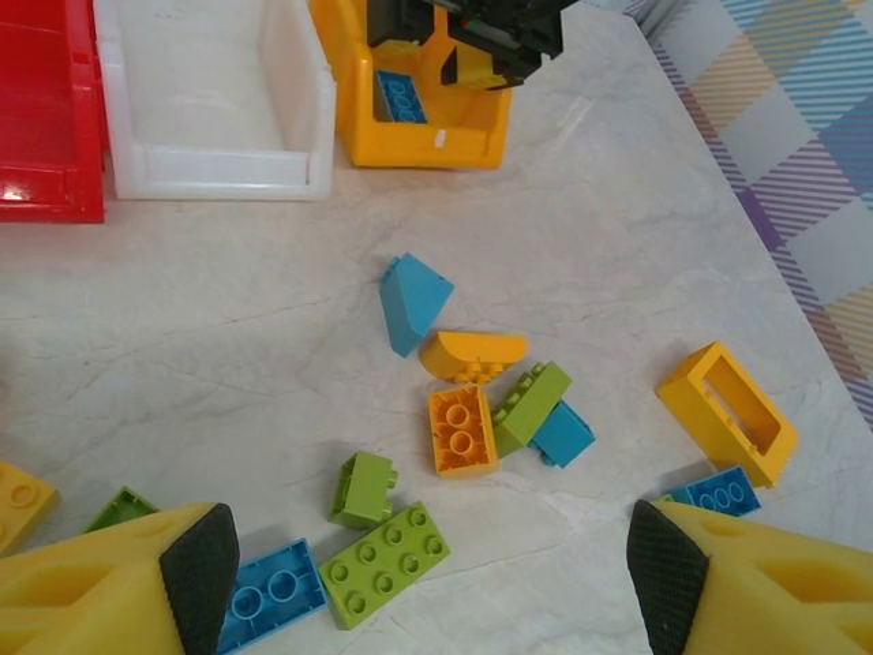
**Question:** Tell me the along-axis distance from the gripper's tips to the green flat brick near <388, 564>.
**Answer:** 117 mm

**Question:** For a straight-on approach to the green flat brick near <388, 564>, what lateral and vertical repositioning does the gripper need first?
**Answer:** Left 20 mm, down 146 mm

